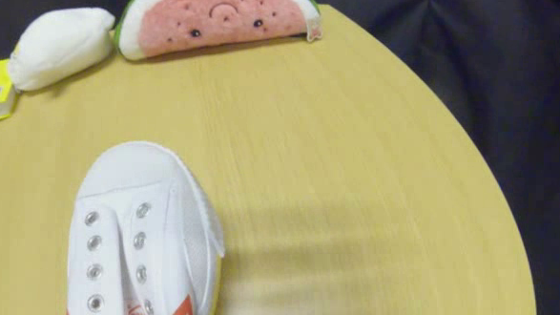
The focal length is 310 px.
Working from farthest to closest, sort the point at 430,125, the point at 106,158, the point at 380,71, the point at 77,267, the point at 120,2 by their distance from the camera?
the point at 120,2 → the point at 380,71 → the point at 430,125 → the point at 106,158 → the point at 77,267

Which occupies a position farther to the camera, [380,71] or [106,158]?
[380,71]

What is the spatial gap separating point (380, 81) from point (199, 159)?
0.958 ft

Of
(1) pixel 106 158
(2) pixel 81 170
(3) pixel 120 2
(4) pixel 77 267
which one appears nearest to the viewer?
(4) pixel 77 267

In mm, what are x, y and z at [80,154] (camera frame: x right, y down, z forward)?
(-224, -14, 302)

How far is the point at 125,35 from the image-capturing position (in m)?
0.374

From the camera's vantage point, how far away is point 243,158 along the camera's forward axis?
0.298 metres

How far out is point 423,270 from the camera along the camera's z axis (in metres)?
0.228

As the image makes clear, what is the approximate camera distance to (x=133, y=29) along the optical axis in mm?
367

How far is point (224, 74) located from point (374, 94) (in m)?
0.202

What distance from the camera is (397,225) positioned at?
10.07 inches

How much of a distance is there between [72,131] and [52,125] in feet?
0.158

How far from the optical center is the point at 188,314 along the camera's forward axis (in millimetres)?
107

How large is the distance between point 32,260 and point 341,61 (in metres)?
0.497

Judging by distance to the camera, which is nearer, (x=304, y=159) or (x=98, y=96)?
(x=304, y=159)

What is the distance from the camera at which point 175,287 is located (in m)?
0.111

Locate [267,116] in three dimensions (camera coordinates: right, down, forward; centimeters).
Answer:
(-1.2, -5.2, 34.5)

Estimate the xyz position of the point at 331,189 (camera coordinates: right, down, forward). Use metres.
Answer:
(0.047, 0.031, 0.278)

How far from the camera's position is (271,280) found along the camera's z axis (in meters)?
0.215

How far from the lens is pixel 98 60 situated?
415 millimetres

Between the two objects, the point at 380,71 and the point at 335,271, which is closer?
the point at 335,271

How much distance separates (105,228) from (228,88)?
0.967 feet

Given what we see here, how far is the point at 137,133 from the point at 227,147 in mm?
109
